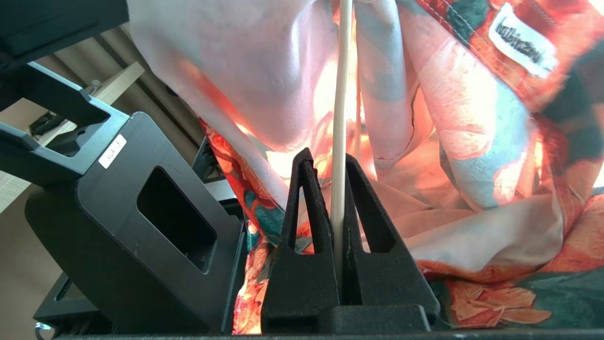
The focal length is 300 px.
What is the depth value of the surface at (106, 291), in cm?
32.8
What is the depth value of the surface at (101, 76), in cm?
168.7
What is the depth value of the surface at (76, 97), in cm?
30.3
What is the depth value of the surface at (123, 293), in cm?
32.9
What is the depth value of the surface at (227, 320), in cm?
39.8
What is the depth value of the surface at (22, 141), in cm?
23.5
